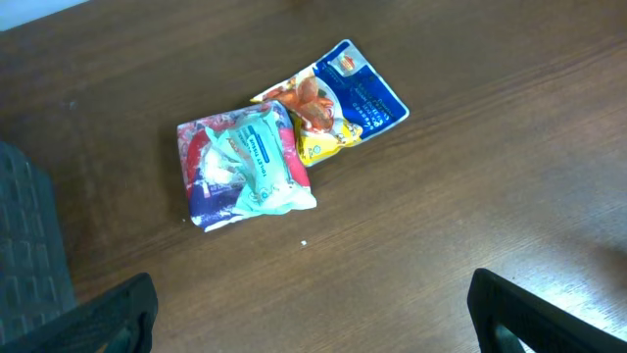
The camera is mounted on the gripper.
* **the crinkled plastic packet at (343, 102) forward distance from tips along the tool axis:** 344 millimetres
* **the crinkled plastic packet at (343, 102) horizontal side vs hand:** Right
